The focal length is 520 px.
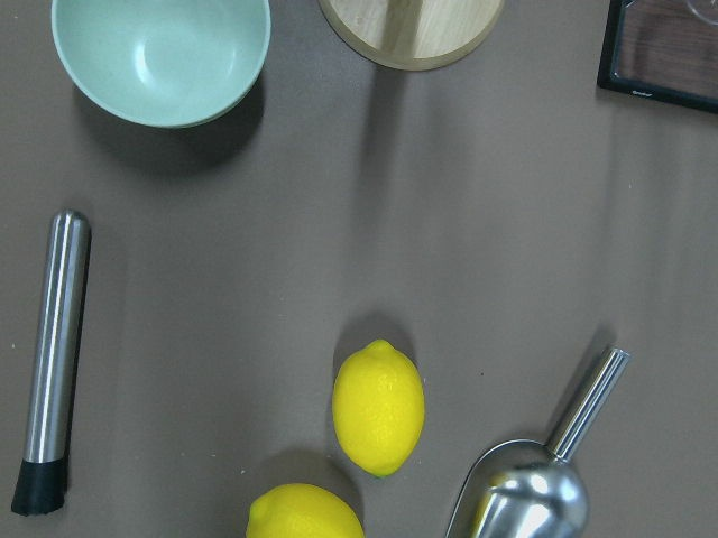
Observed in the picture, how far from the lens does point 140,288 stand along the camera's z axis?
1.242 feet

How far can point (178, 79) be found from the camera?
375mm

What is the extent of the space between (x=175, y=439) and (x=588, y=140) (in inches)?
15.42

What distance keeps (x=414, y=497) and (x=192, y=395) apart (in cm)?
18.6

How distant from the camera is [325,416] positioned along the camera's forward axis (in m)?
0.39

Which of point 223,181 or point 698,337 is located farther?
point 698,337

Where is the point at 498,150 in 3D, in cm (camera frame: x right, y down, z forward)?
(10.8, -9.1, 40.5)

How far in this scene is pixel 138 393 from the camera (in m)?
0.38

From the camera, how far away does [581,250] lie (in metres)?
0.41

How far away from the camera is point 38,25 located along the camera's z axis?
0.37 meters

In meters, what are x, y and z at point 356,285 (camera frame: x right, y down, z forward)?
(-0.003, 0.014, 0.394)

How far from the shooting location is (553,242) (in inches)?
16.13

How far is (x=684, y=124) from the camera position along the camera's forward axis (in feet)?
1.38

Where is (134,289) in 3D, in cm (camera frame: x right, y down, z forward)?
(-16.5, 1.6, 37.8)

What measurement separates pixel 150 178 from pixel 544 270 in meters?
0.31

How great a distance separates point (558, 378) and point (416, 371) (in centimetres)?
12.7

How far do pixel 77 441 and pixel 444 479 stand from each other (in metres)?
0.27

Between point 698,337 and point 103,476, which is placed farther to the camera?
point 698,337

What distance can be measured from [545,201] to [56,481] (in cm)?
41.2

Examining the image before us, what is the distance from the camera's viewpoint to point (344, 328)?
393mm

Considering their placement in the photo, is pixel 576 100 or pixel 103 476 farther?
pixel 576 100
